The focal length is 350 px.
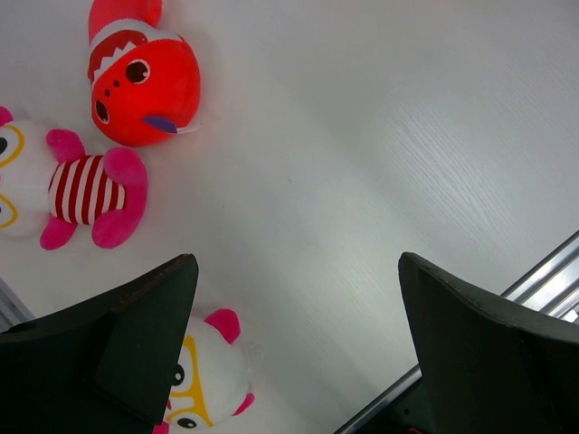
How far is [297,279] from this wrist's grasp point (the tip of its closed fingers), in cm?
28.4

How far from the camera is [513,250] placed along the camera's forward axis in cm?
42.4

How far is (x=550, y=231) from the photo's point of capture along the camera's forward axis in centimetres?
42.4

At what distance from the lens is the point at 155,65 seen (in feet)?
1.09

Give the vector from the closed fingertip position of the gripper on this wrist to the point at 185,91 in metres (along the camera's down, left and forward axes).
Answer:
(-0.145, 0.109, 0.203)

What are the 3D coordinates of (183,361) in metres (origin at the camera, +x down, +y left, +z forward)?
(0.142, 0.110, 0.348)

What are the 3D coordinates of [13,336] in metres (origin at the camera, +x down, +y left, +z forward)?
(0.022, 0.052, 0.065)

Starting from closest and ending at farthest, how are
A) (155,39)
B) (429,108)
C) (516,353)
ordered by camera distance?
(516,353)
(155,39)
(429,108)

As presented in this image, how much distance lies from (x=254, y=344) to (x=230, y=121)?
0.27 meters

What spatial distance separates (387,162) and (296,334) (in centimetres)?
23.6

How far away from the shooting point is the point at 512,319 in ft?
0.25

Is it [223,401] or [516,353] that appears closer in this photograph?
[516,353]

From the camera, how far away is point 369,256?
42.6cm

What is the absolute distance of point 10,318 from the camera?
0.43m

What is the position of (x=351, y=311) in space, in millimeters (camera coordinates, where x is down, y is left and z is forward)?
(114, -69, 428)

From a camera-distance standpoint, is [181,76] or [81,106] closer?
[181,76]

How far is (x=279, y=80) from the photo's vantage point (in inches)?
16.65

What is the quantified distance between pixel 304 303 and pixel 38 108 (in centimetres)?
40.0

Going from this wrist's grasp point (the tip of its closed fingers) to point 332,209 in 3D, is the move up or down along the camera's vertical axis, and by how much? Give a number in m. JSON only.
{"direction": "up", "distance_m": 0.029}

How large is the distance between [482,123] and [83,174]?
455 millimetres

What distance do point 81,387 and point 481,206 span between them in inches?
17.55

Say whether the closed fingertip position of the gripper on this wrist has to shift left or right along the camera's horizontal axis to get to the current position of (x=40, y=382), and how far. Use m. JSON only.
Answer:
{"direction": "left", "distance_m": 0.046}

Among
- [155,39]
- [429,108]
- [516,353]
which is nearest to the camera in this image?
[516,353]

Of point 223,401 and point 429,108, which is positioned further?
point 429,108

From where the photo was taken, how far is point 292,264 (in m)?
0.43

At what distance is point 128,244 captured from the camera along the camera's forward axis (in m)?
0.43

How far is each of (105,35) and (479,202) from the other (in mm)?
448
